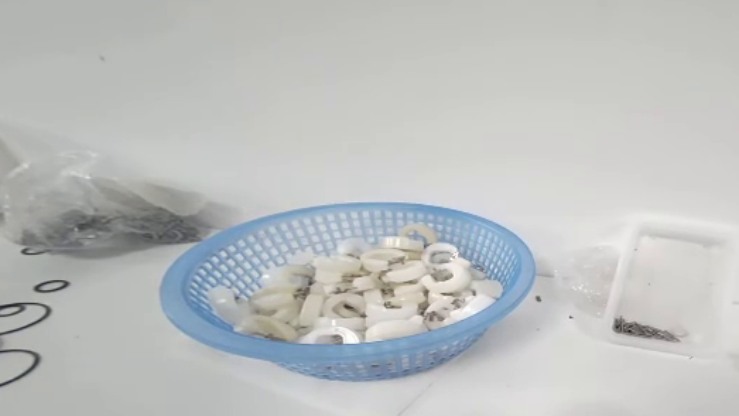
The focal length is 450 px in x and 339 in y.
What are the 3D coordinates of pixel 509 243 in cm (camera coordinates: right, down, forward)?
(12.8, 4.1, 44.4)

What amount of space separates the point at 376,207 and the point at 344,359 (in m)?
0.254

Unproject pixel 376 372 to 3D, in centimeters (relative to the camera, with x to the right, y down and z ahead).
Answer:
(-0.2, 16.8, 36.3)

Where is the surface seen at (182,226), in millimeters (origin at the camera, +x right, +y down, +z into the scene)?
(-198, 37, 676)

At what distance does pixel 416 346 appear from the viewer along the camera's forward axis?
0.327 m

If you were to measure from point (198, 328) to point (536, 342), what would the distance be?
0.259m

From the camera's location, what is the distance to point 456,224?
1.668 feet

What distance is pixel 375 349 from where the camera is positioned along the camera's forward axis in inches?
12.82

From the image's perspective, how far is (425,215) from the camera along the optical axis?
20.89 inches

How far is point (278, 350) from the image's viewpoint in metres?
0.334

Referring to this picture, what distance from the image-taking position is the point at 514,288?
14.00 inches

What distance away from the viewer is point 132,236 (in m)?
0.664

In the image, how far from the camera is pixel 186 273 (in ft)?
1.415

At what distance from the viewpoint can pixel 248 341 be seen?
342 mm
